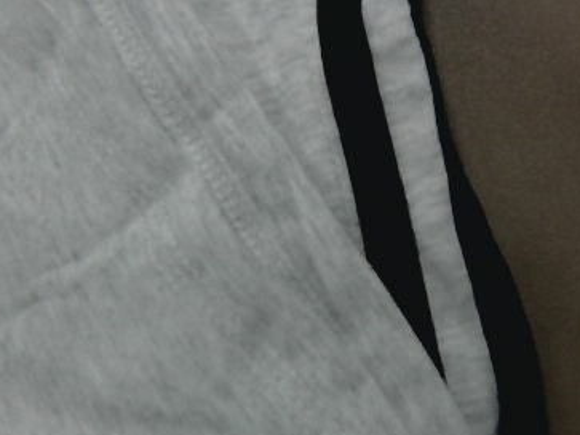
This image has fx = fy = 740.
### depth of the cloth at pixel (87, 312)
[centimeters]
approximately 17.8 cm

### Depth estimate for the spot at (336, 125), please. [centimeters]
approximately 16.7 cm

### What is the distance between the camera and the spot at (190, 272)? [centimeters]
approximately 17.2 cm

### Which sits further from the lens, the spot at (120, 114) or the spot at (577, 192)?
the spot at (120, 114)

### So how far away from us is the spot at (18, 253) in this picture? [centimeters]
approximately 18.6 cm

